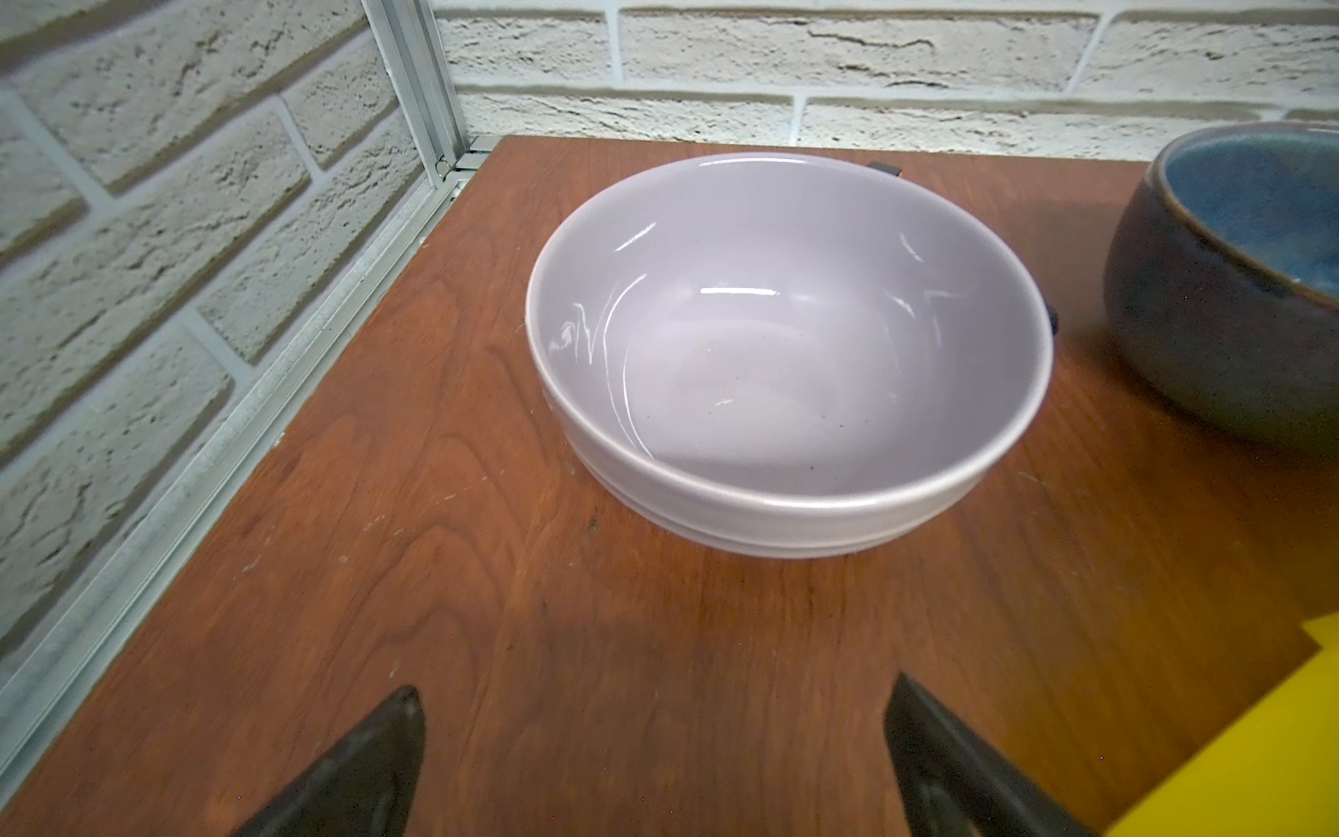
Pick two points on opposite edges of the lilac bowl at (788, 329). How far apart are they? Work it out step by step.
Real span: about 14.6 cm
Edges: (526, 326), (1046, 386)
Span in the image = sqrt((1046 - 526)^2 + (386 - 326)^2) = 523 px
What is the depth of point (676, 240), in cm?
19.7
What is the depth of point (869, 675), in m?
0.142
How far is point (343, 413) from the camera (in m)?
0.218
